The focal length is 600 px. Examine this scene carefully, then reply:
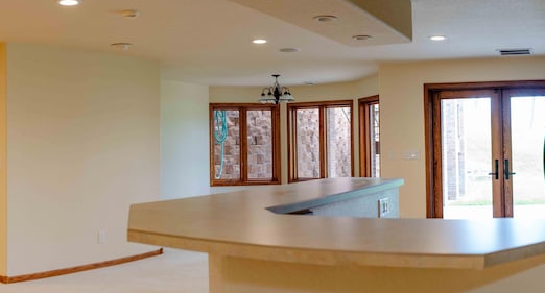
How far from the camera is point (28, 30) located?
5.02 m

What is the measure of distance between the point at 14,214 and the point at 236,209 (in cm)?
386

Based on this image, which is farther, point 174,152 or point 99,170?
point 174,152

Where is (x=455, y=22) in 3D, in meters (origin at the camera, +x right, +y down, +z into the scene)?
(1.50, -1.02, 4.90)

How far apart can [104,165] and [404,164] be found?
138 inches

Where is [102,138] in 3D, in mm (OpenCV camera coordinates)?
(-1763, -86, 6272)

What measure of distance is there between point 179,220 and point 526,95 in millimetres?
6127

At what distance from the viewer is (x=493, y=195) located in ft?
23.5

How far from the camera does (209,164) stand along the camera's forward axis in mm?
9658

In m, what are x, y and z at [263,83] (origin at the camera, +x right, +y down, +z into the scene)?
(-0.14, -0.98, 9.44)

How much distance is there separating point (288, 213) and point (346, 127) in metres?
7.15

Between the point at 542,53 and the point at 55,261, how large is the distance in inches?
224

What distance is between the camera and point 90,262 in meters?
6.08

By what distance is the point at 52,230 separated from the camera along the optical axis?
5.82 meters

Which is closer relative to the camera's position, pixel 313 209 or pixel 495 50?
pixel 313 209

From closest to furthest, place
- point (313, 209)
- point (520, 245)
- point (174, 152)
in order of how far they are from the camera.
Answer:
1. point (520, 245)
2. point (313, 209)
3. point (174, 152)

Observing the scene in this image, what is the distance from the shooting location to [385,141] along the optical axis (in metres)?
7.35

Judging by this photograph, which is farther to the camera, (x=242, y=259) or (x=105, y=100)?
(x=105, y=100)

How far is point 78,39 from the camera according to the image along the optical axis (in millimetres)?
5419

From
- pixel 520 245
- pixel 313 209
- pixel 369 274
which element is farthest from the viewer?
pixel 313 209

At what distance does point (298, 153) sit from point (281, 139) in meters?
0.37

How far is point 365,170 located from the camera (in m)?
9.13

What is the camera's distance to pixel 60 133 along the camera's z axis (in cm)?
591
